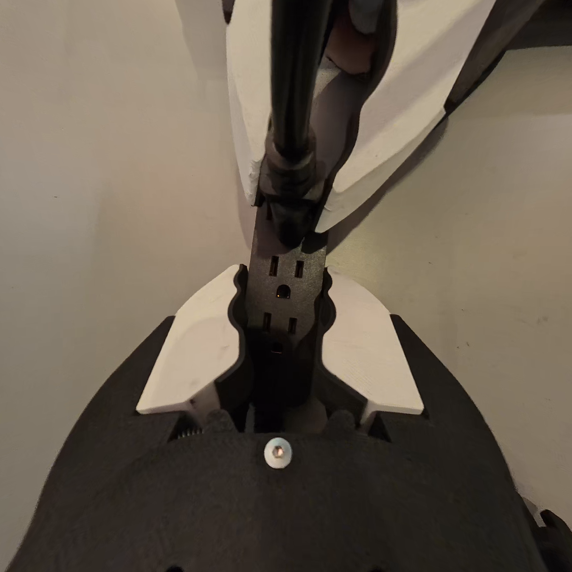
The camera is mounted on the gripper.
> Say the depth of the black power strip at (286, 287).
4.9 inches
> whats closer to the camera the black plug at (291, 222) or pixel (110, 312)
the black plug at (291, 222)
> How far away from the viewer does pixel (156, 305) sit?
5.9 inches
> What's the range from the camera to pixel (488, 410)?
5.3 inches
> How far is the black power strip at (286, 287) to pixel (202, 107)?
5.5 inches
